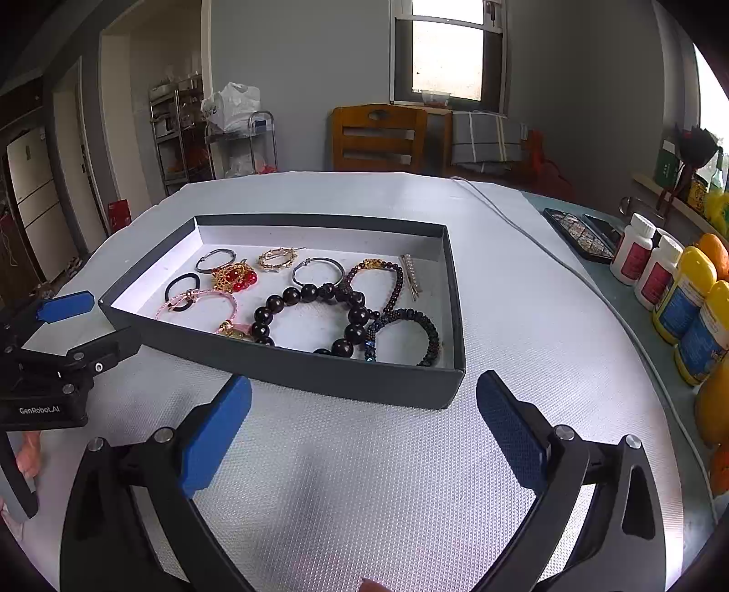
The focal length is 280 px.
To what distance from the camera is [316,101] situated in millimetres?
1029

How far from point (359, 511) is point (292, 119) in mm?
1389

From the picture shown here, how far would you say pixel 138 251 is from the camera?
0.322 meters

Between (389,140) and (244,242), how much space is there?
3.233 feet

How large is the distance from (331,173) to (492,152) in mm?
748

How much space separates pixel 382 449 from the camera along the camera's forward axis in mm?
137

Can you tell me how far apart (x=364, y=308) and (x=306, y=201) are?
0.279 metres

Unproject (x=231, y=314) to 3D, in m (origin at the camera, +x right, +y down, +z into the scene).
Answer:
(-0.107, 0.013, 0.215)

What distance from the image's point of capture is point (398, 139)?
3.373 feet

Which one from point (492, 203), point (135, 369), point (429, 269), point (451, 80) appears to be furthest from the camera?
point (451, 80)

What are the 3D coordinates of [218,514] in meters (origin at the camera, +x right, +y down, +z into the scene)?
(-0.075, 0.113, 0.100)

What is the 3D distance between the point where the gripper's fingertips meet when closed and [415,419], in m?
0.050

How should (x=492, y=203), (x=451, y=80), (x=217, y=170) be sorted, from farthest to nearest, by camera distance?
1. (x=217, y=170)
2. (x=451, y=80)
3. (x=492, y=203)

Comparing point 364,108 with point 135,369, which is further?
point 364,108

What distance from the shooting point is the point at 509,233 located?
1.107 ft

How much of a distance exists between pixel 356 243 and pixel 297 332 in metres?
0.121

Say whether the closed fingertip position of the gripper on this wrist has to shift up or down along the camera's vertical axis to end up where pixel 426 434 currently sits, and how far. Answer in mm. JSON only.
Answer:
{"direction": "down", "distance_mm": 41}

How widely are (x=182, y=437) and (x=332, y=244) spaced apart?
244 millimetres

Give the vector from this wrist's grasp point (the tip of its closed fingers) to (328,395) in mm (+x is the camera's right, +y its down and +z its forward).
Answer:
(-21, 23, 34)

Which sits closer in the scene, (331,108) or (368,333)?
(368,333)

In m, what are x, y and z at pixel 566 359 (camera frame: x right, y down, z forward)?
(0.164, 0.048, 0.176)

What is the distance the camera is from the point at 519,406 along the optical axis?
0.078m

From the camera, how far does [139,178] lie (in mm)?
1643

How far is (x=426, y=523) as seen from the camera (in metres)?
0.103

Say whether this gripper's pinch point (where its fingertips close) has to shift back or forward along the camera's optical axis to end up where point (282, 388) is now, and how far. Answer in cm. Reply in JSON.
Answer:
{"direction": "forward", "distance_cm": 3.8}

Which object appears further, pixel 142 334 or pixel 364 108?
pixel 364 108

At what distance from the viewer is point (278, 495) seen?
0.374ft
